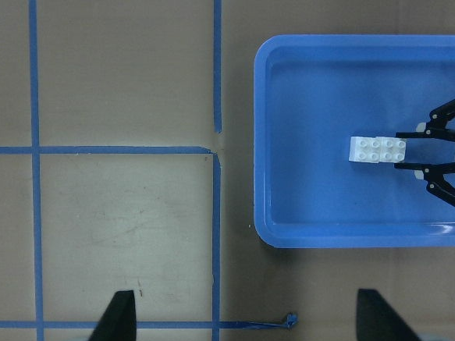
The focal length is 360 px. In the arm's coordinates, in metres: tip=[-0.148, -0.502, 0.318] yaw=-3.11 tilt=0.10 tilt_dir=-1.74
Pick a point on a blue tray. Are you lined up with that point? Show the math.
Blue tray: at (328, 88)
Going straight down, the gripper lands at: (226, 202)
Gap right in the picture ≈ 0.137 m
Gap up in the picture ≈ 0.148 m
Picture right, in the arm's axes = (cos(yaw), sin(yaw)) = (cos(-3.11), sin(-3.11)) = (-1.000, -0.032)
Picture up, in the arm's axes = (-sin(yaw), cos(yaw)) = (0.032, -1.000)
Move = gap right × picture right + gap up × picture up = 0.137 × (-1.000, -0.032) + 0.148 × (0.032, -1.000) = (-0.132, -0.152) m
Goal = tip + move = (-0.148, -0.502) + (-0.132, -0.152) = (-0.280, -0.654) m
Distance to move = √((-0.132)² + (-0.152)²) = 0.201 m
Lined up (within 0.02 m)? 0.201 ≥ 0.02, so no
